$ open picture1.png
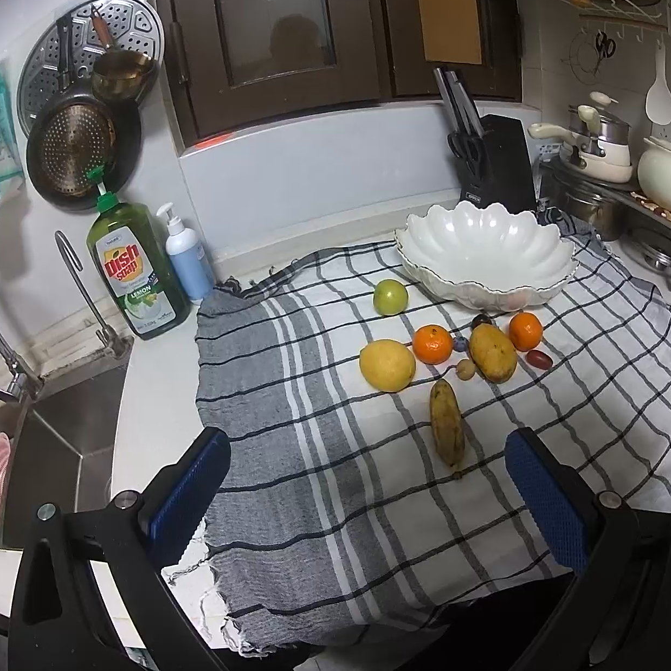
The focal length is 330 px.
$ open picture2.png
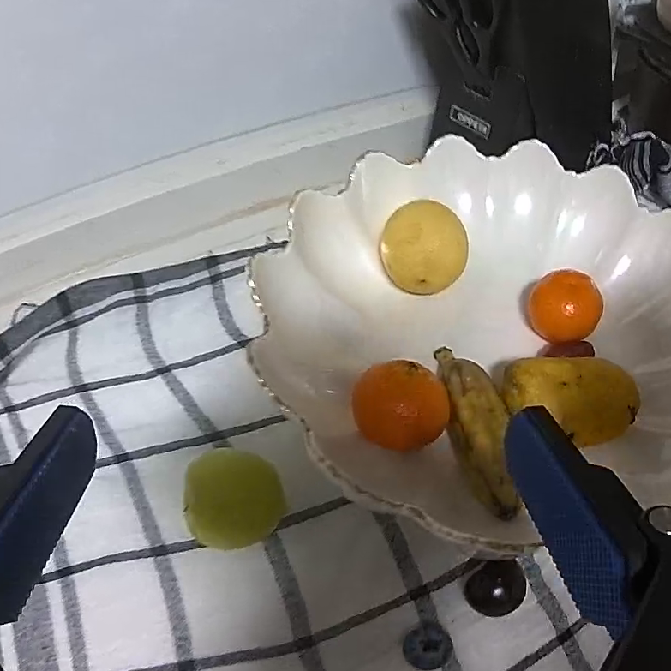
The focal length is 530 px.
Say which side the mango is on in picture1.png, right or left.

Right.

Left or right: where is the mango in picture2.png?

Right.

